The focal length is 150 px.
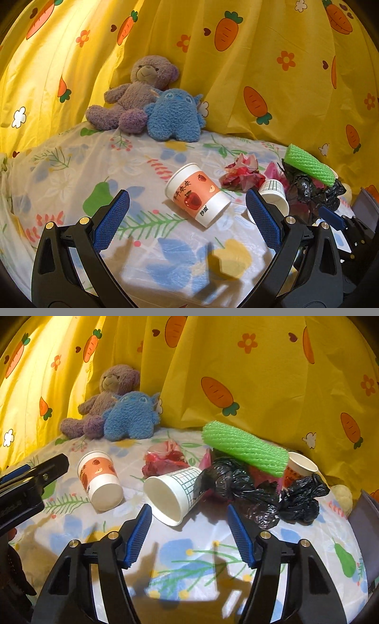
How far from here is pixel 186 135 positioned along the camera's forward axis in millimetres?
423

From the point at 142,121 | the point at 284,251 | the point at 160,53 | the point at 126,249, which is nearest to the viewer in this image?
the point at 284,251

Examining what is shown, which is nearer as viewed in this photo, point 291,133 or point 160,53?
point 291,133

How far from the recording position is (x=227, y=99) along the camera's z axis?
1.379ft

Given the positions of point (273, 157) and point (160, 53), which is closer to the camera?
point (273, 157)

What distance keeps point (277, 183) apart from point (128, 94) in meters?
0.543

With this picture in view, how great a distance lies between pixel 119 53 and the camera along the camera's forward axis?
45.5cm

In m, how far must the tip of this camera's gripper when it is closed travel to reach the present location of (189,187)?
0.057

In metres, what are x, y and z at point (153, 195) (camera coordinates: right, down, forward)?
(-0.058, 0.075, 0.230)

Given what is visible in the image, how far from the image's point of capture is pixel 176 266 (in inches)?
5.11

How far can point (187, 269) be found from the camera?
0.422ft

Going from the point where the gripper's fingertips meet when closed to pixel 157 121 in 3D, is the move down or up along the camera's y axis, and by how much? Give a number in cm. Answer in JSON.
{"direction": "up", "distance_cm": 11.7}

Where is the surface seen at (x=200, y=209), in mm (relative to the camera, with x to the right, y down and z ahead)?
(16, 74, 172)

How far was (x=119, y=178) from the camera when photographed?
0.817 feet

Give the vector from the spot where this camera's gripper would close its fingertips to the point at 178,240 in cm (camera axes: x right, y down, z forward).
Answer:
(-1.2, 8.2, 3.3)

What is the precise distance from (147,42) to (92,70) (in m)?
0.256

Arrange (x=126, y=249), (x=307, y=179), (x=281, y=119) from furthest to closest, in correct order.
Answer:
(x=281, y=119), (x=307, y=179), (x=126, y=249)

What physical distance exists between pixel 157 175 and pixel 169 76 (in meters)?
0.411

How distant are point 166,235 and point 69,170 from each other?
0.792 ft

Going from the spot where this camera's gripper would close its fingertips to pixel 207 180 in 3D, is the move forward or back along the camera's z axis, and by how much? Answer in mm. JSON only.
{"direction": "forward", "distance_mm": 66}

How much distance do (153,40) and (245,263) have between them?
0.725 m

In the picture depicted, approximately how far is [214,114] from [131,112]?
264mm

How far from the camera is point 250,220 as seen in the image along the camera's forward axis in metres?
0.204

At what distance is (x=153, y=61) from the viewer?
46.4cm

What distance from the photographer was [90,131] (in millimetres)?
382

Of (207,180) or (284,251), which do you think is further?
(207,180)

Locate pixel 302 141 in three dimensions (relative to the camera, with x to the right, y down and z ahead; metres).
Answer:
(0.445, -0.035, 0.424)
